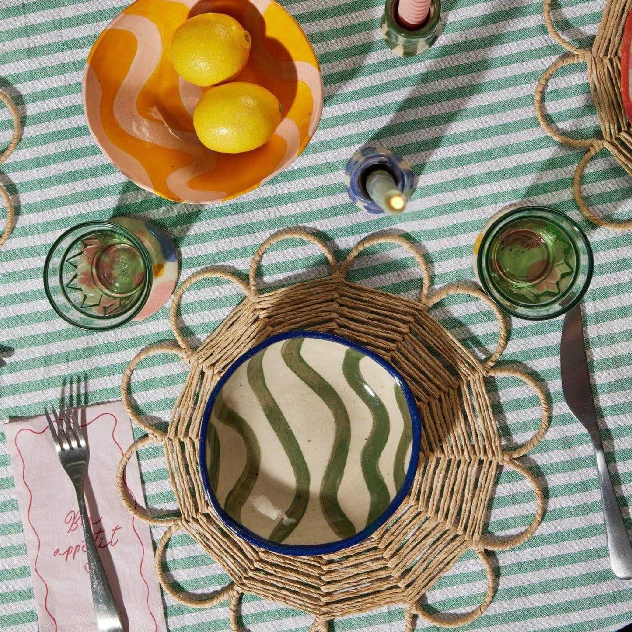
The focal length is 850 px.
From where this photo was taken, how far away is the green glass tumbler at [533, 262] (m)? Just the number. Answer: 0.677
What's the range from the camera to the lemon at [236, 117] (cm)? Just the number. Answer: 61.6
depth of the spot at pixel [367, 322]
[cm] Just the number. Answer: 69.8
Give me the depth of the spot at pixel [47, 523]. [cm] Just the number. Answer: 70.8
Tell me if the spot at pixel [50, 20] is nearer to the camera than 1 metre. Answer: yes
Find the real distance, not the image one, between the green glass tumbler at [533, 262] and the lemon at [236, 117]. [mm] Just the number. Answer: 259
